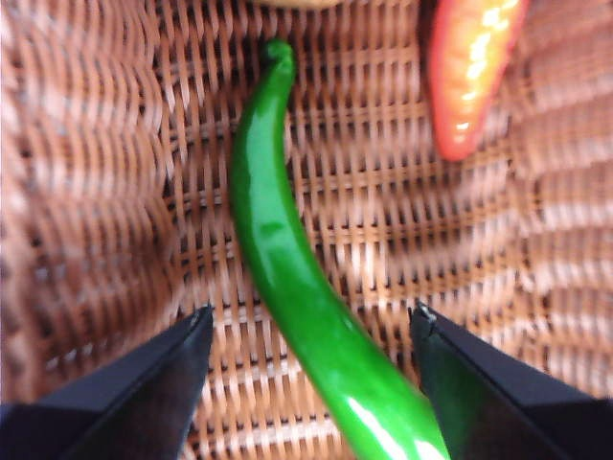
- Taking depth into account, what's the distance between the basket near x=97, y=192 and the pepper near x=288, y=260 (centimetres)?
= 5.7
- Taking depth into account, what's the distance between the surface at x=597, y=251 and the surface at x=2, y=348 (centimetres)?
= 17.2
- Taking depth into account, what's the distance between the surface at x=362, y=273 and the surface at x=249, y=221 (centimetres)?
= 5.1
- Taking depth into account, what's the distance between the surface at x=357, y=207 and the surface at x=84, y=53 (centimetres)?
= 10.0
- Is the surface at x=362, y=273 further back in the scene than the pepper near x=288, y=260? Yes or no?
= Yes
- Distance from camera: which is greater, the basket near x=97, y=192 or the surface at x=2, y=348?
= basket near x=97, y=192
